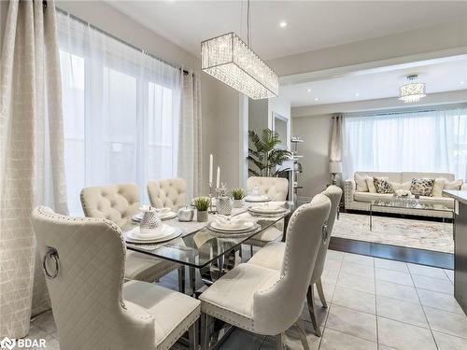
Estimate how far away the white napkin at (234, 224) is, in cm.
154.8
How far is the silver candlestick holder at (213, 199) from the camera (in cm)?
205.0
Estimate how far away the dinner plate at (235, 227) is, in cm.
152.1
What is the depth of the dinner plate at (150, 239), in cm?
133.0
